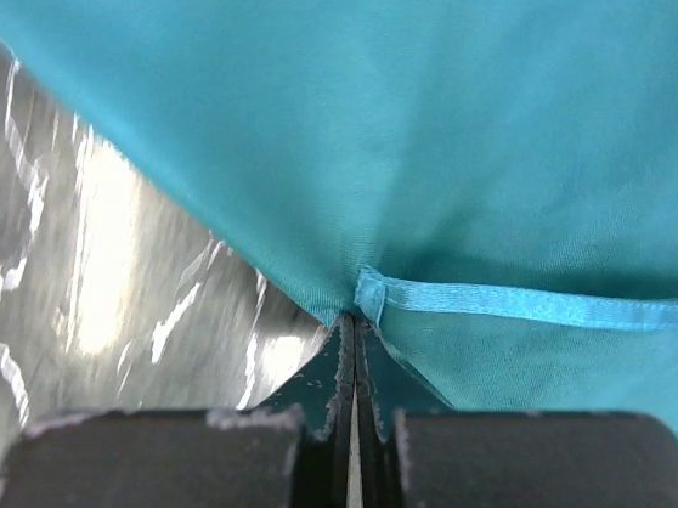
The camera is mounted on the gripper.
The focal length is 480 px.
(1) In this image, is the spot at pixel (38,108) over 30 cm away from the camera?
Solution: no
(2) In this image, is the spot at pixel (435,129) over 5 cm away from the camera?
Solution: yes
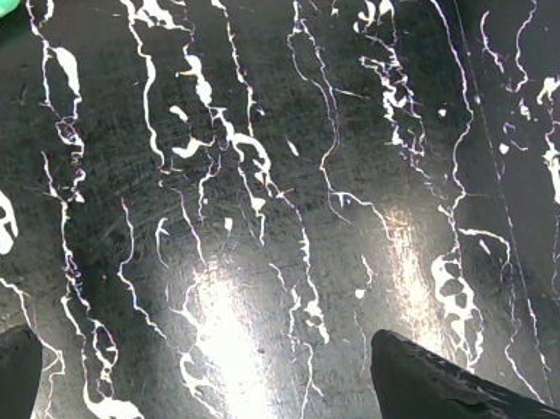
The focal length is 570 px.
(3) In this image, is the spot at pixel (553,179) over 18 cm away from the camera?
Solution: yes
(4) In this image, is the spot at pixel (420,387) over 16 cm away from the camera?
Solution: no
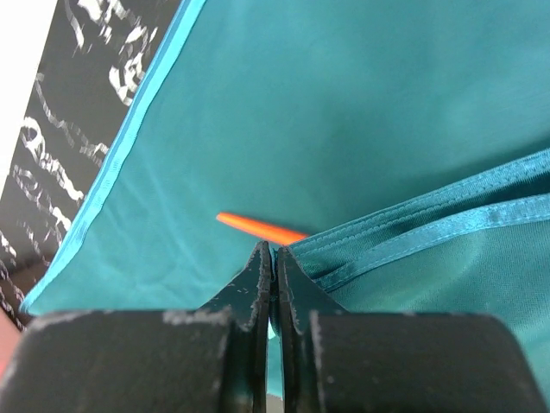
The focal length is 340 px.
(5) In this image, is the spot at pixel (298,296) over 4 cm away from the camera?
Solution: yes
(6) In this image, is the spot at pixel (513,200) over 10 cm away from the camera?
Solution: yes
